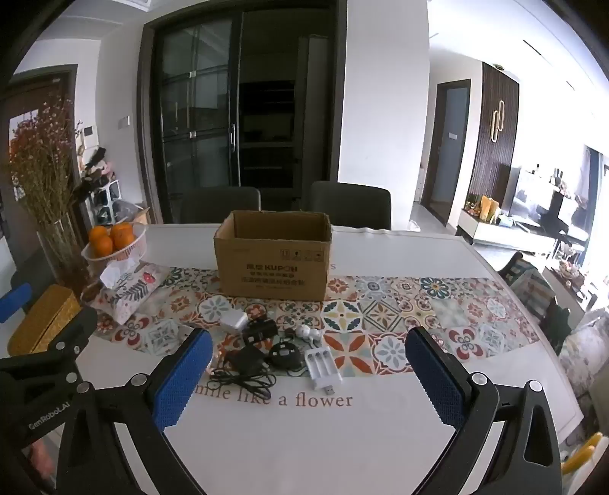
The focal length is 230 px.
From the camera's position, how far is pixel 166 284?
1.771ft

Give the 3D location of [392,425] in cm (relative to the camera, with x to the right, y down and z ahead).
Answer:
(13.1, 25.3, 28.3)

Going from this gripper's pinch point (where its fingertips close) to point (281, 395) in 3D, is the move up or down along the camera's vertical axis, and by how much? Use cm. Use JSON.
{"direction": "down", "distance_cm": 17.6}

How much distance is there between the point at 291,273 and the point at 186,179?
66.53 inches

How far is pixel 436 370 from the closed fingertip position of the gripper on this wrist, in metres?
0.073

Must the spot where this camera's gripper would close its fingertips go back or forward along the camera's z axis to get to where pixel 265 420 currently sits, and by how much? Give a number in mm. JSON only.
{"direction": "forward", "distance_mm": 163}

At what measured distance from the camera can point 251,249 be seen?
0.444 meters

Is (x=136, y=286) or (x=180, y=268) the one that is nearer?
(x=136, y=286)

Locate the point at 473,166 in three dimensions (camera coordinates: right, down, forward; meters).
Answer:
(1.961, -1.131, 2.098)

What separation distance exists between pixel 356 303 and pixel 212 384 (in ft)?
1.136

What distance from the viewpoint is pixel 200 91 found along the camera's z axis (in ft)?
4.165

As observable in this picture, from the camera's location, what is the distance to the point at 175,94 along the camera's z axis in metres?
1.250

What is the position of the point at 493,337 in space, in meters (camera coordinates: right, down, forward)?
(0.445, 0.180, 0.413)

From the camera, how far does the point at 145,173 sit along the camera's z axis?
1483 mm

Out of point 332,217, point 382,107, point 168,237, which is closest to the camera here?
point 168,237

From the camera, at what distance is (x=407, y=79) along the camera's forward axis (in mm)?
1128

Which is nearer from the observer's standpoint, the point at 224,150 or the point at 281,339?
the point at 281,339

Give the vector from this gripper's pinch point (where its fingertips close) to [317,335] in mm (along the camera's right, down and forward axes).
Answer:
(17, 98, 290)

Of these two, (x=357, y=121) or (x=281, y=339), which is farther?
(x=357, y=121)

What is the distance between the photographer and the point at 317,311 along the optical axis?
19.49 inches

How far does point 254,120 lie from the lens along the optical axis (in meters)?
1.608

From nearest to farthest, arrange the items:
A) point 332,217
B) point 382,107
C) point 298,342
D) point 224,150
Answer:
point 298,342, point 332,217, point 382,107, point 224,150

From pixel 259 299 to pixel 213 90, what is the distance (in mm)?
1643

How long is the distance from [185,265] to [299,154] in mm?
1383

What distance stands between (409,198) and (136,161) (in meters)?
2.219

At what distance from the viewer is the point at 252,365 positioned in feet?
1.131

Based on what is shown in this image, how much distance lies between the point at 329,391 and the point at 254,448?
153mm
